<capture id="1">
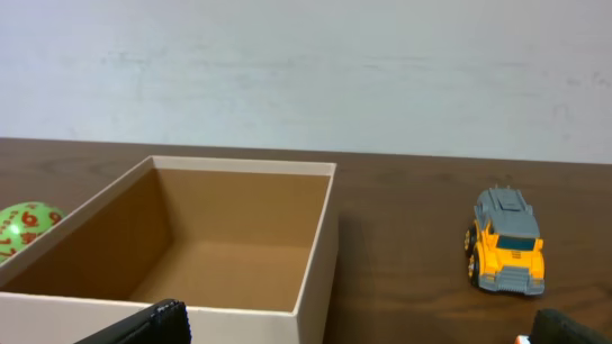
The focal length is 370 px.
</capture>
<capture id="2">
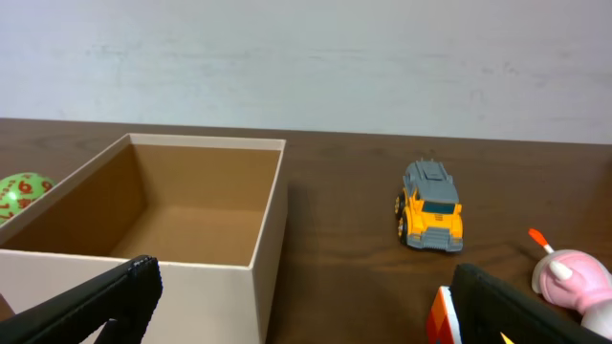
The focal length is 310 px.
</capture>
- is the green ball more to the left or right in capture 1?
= left
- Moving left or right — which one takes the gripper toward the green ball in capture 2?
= left
